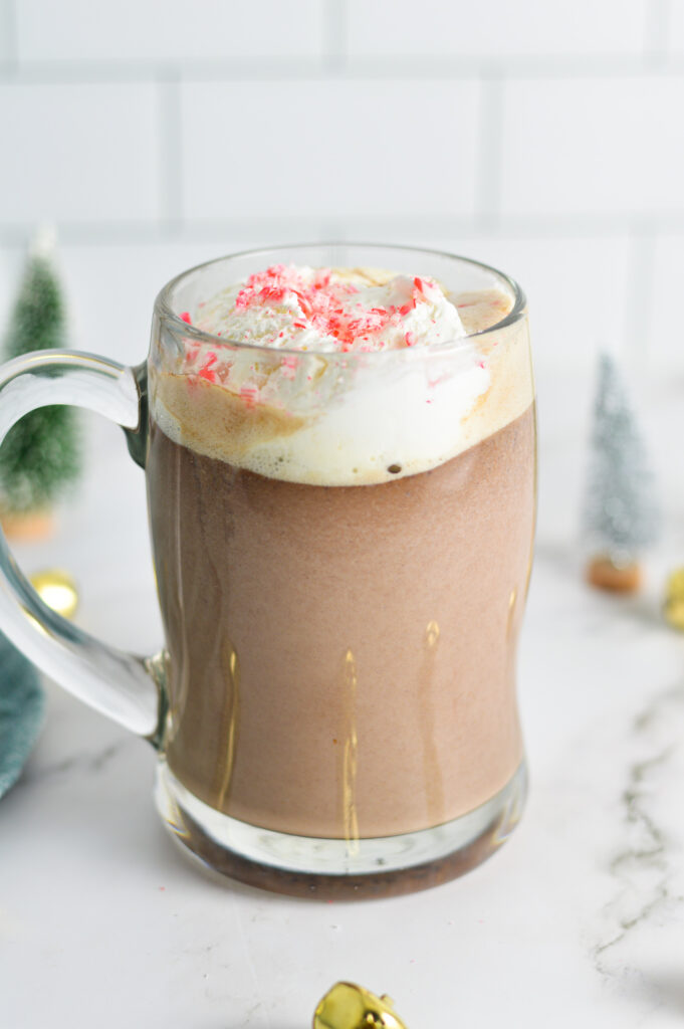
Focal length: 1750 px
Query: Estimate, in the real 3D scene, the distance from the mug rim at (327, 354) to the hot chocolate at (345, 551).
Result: 0.041 m
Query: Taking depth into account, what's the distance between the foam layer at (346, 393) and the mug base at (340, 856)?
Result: 0.104 m
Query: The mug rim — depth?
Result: 0.341 m
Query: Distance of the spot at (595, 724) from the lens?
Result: 0.450 m
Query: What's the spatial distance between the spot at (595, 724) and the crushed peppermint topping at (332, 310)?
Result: 0.142 m
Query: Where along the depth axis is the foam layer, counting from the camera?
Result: 0.342 m
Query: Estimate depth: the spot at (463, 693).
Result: 0.379 m
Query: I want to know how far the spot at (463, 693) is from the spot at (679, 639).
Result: 0.135 m
